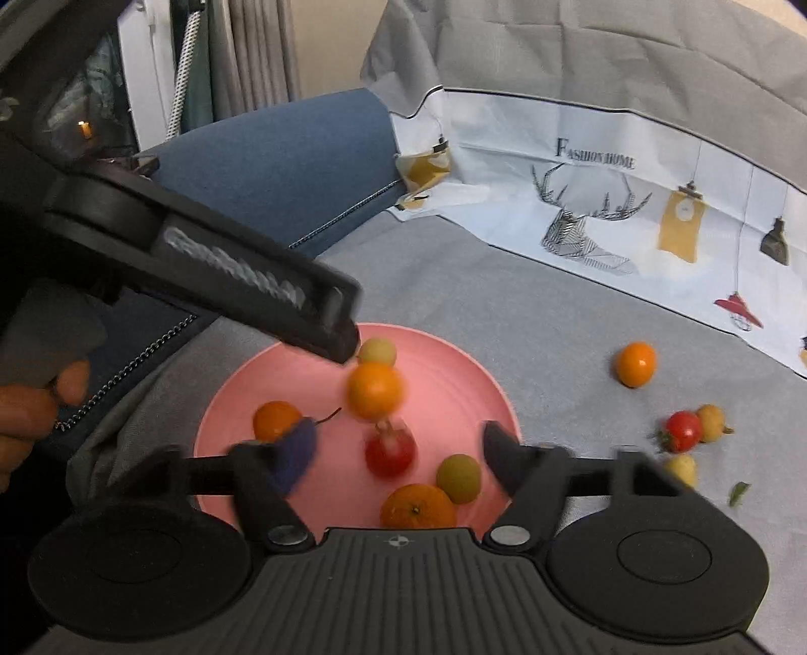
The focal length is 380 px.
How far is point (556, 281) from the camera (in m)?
0.368
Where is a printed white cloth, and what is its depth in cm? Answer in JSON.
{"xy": [631, 211], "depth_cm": 42.5}
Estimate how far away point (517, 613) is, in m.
0.039
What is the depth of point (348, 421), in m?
0.245
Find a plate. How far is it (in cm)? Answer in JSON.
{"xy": [454, 372], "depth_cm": 26.0}
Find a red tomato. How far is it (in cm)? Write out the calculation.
Pixel: (390, 451)
Opposite edges: (366, 463), (415, 439)
Span in the image = √((415 - 366)² + (463 - 439)²) = 55 px
Actual span ≈ 3.2 cm
Depth = focal length × actual span / span in the image = 380 × 3.2 / 55 = 22.1 cm
